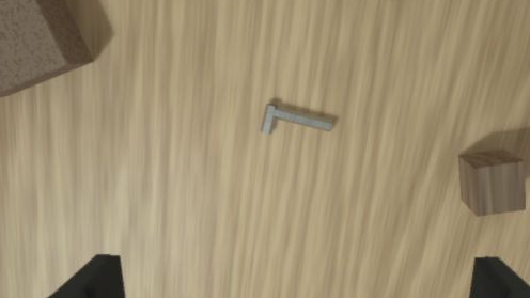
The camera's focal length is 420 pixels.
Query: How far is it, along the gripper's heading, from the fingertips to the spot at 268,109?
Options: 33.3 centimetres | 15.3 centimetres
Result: 15.3 centimetres
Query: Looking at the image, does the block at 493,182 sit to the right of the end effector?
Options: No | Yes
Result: Yes
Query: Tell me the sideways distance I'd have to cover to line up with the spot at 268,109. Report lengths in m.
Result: 0.018 metres to the left
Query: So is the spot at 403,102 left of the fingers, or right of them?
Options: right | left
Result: right
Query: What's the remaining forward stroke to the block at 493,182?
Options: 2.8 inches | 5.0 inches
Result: 5.0 inches
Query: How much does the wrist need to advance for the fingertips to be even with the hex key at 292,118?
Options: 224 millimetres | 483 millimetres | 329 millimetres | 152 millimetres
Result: 152 millimetres
